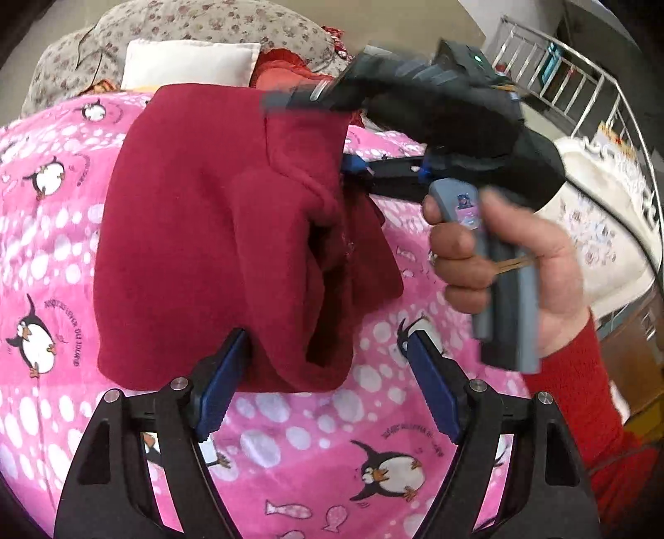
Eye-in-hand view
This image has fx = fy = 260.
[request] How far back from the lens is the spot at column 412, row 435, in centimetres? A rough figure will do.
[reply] 15 cm
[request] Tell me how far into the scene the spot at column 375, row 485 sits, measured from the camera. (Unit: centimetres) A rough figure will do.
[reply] 12 cm
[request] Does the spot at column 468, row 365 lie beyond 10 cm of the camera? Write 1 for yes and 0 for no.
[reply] 1
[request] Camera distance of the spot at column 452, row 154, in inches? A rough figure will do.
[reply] 5 in
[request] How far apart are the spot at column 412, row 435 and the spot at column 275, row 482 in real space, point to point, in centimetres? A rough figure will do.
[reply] 10 cm
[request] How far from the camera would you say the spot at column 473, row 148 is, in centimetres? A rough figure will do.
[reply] 10 cm
